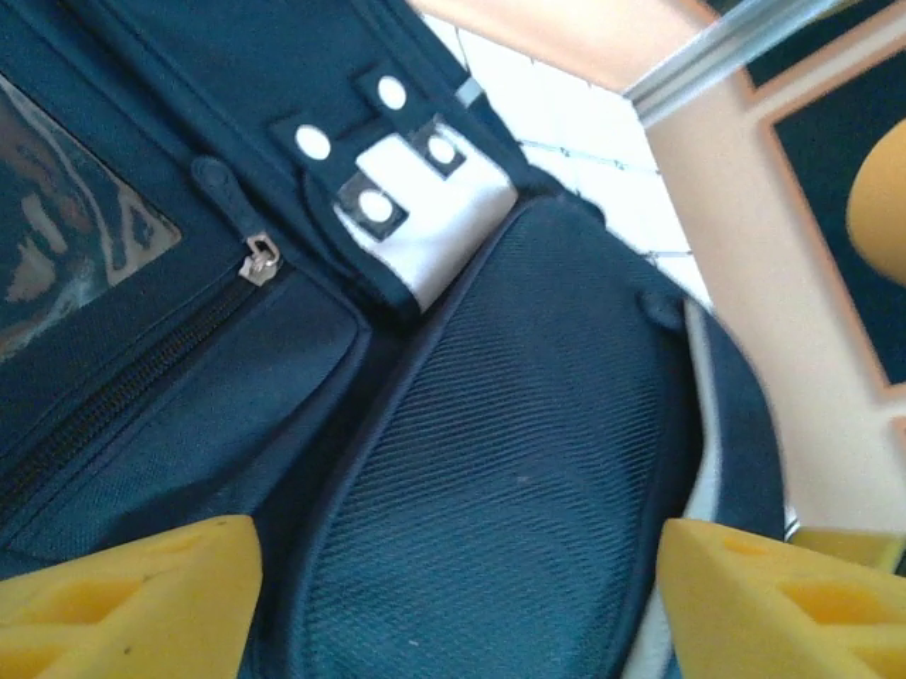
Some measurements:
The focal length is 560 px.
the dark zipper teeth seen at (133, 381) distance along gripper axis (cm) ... 5
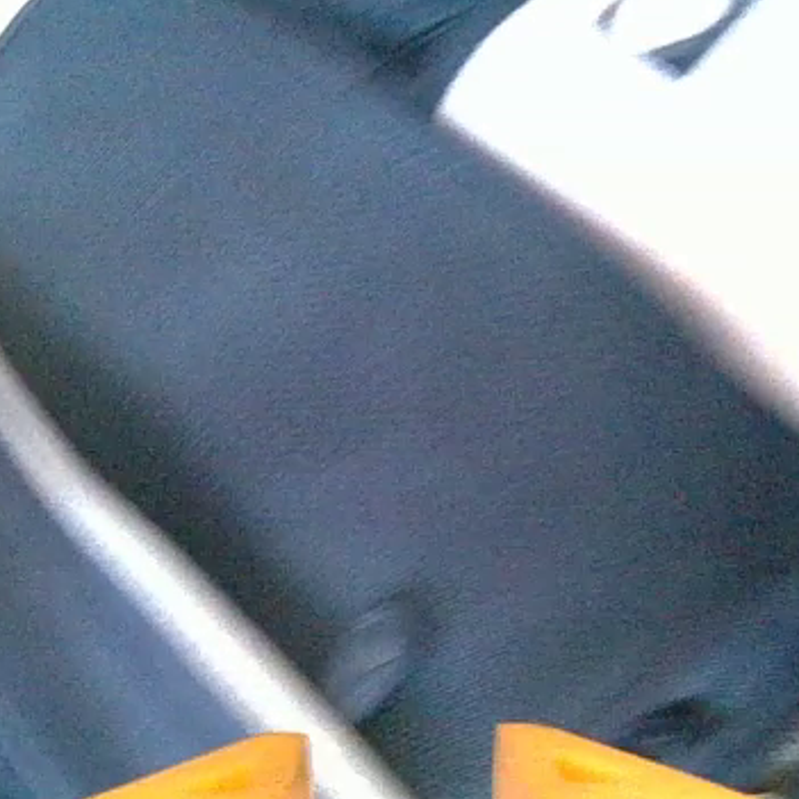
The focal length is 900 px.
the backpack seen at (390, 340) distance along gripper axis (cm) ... 10
